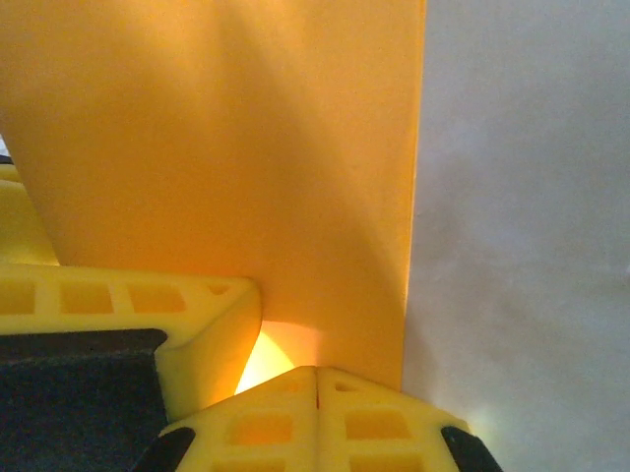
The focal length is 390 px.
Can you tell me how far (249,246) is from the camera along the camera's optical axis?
0.273 ft

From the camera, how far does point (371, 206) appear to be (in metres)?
0.064

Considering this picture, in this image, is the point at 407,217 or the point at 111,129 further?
the point at 111,129

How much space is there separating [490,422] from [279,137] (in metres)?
0.060

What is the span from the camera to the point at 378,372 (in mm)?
74

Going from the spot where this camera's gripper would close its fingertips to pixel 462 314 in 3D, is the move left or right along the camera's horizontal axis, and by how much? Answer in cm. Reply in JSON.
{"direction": "right", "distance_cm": 2.2}

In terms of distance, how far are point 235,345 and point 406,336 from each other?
33 millimetres

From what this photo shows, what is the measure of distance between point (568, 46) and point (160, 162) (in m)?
0.077

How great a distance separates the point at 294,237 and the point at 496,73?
44mm

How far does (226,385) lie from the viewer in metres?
0.076

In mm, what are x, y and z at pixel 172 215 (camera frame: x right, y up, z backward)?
(-33, 6, -89)

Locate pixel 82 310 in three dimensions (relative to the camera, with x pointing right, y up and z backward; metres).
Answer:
(-0.037, -0.011, -0.061)

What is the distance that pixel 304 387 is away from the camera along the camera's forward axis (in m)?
0.077

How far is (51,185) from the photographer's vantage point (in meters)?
0.095

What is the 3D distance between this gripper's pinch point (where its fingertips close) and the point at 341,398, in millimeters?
21

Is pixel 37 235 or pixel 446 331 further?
pixel 37 235

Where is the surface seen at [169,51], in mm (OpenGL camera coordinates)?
(-29, 38, -77)

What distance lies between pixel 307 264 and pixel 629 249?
0.050 m

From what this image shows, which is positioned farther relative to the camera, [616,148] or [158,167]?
[158,167]

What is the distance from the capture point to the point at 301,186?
2.83 inches

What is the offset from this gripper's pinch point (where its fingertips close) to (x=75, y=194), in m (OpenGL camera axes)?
(-0.060, 0.047, -0.002)

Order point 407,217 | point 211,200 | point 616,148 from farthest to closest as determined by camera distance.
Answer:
point 211,200 > point 407,217 > point 616,148

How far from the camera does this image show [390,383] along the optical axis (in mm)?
74

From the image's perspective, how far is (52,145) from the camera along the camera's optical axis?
92 millimetres

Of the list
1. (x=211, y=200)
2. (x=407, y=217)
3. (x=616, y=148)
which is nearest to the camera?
(x=616, y=148)
